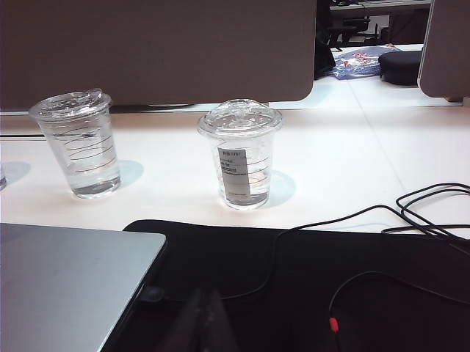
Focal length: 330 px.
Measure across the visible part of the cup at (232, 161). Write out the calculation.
Actual span: about 12.4 cm
Edges: (225, 201), (244, 99)
Apparent span = sqrt((244 - 225)^2 + (201 - 99)^2) = 104 px
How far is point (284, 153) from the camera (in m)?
0.533
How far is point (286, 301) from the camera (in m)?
0.272
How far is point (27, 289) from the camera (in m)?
0.280
